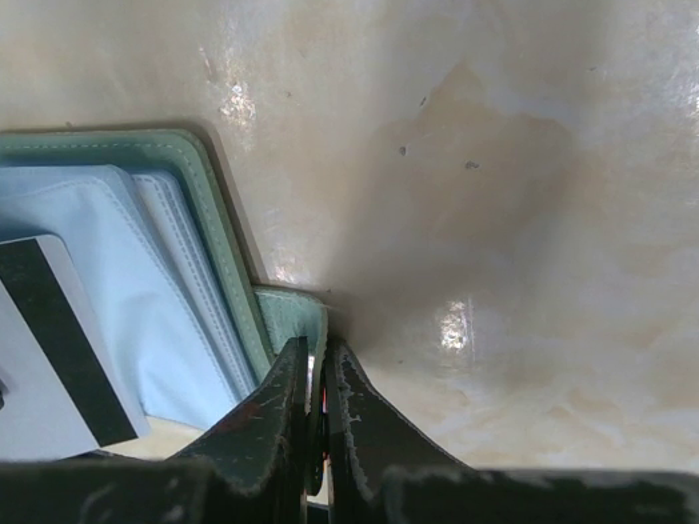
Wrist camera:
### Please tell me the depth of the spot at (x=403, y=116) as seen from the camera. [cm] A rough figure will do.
Its depth is about 10 centimeters.

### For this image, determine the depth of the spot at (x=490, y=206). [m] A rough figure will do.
Approximately 0.11 meters.

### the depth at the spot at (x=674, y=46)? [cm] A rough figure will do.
The depth is 8 centimeters.

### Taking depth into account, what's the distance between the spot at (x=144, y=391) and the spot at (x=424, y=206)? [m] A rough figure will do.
My estimate is 0.11 meters.

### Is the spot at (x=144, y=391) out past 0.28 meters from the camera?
no

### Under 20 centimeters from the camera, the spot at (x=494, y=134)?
yes

